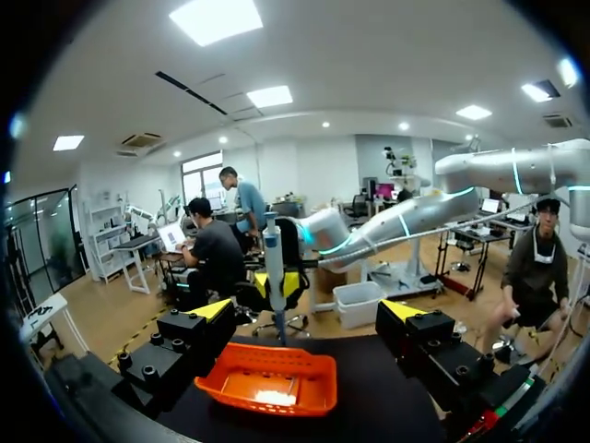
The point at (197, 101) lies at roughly 2.0 m from the camera.
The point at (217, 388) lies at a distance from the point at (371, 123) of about 4.7 m.
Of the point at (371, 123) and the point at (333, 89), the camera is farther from the point at (371, 123).
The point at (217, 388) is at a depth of 0.3 m.
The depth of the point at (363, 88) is 2.2 m.
